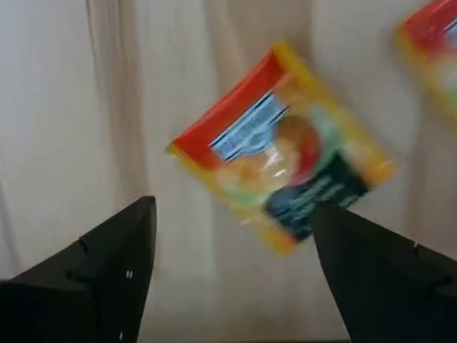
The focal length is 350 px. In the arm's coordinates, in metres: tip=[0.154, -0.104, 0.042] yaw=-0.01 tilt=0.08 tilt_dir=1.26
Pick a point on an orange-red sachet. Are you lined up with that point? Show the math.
Orange-red sachet: at (282, 144)
Spot straight below the gripper: (229, 172)
Offset right in the picture ≈ 0.021 m
Offset up in the picture ≈ 0.013 m
Picture right, in the arm's axes = (cos(yaw), sin(yaw)) = (cos(-0.01), sin(-0.01)) = (1.000, -0.010)
Picture up, in the arm's axes = (-sin(yaw), cos(yaw)) = (0.010, 1.000)
Move = offset right × picture right + offset up × picture up = 0.021 × (1.000, -0.010) + 0.013 × (0.010, 1.000) = (0.021, 0.013) m
Target = tip + move = (0.154, -0.104) + (0.021, 0.013) = (0.175, -0.091) m
Distance to move = √(0.021² + 0.013²) = 0.025 m
Lined up (within 0.02 m)? 0.025 ≥ 0.02, so no
